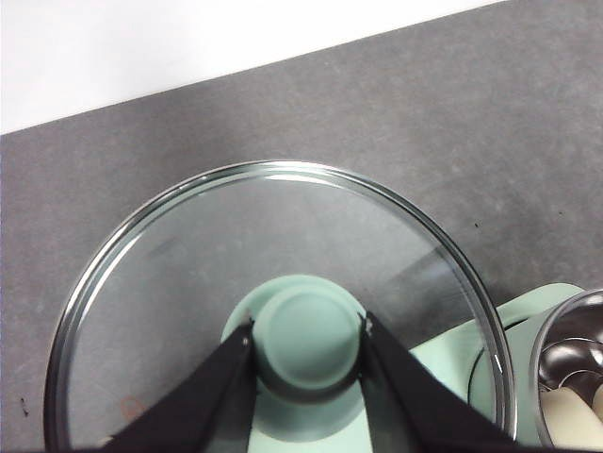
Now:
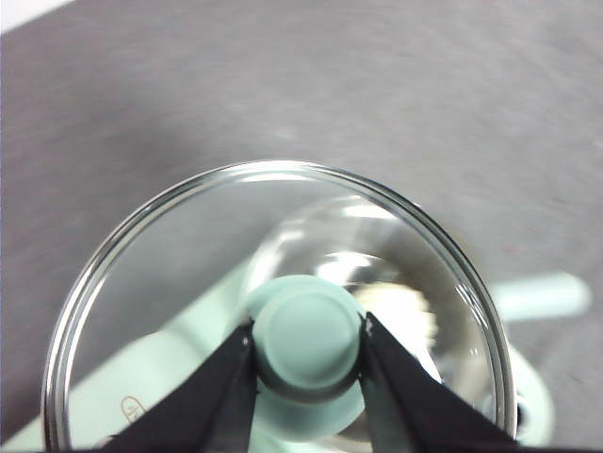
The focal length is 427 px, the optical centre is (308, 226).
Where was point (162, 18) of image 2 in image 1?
[406, 79]
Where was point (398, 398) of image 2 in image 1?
on the gripper
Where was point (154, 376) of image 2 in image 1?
hidden
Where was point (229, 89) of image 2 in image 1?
[456, 153]
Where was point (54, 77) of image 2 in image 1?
[311, 110]
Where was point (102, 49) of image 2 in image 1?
[353, 95]
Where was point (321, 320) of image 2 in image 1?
moved
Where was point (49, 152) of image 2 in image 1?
hidden
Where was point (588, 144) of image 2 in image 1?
out of view
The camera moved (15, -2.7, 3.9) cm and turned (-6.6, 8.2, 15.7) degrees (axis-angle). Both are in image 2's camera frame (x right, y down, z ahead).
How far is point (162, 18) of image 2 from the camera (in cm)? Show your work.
Same point in image 1: (406, 79)
Lens distortion: small
Without the rotation = (406, 79) rotated by (6.6, -8.2, -15.7) degrees = (296, 11)
Shift in x = 296 - 162 = 134 px
Pixels from centre = 296 - 308 = -12 px
Depth = (focal length * move right - pixels from centre * move ahead) / shift = (427 * 15 - (-12) * 3.9) / 134 = (6405 - (-46.8)) / 134 = 6451.8 / 134 = 48.1 cm
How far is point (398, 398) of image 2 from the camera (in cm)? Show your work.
Same point in image 1: it moves with the camera, so can't triangulate
Depth ≈ 8.2 cm
